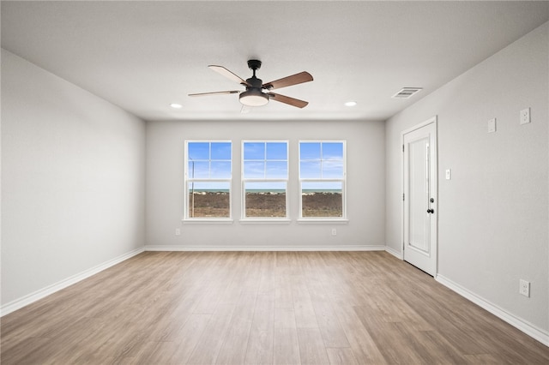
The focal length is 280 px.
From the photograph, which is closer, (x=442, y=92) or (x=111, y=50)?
(x=111, y=50)

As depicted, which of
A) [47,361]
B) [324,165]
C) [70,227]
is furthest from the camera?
[324,165]

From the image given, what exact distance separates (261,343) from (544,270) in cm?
235

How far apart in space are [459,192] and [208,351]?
3.14 m

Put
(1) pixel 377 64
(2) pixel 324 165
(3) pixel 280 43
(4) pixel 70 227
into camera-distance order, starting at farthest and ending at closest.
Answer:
(2) pixel 324 165 → (4) pixel 70 227 → (1) pixel 377 64 → (3) pixel 280 43

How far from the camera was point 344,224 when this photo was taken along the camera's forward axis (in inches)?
218

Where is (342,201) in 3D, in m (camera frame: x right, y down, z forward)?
(1.36, 0.39, 5.63)

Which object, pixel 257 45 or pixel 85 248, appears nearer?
pixel 257 45

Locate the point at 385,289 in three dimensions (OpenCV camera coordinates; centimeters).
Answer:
(133, 128, 339)

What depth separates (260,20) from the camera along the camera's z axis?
2236mm

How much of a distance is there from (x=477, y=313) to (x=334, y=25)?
9.84ft

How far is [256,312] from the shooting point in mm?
2750

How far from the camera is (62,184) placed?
344 cm

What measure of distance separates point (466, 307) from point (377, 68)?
106 inches

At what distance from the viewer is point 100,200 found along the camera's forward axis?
4.20 metres

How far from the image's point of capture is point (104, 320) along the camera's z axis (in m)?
2.59

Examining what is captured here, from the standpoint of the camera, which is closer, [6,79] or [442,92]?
[6,79]

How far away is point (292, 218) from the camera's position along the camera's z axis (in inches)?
217

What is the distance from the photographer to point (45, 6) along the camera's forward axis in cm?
206

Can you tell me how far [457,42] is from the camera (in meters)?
2.55

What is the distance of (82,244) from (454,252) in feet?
15.6

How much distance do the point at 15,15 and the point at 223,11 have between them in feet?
5.30

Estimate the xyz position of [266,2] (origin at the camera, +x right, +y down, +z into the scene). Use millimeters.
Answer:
(-58, -1288, 2021)
